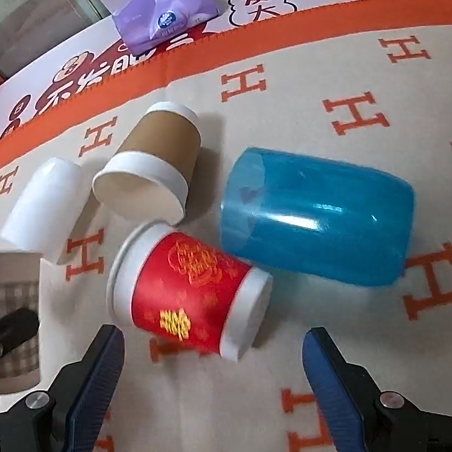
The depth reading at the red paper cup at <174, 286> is 17.7 cm.
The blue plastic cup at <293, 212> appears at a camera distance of 17.6 cm.
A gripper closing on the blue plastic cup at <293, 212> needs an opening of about 6.7 cm.
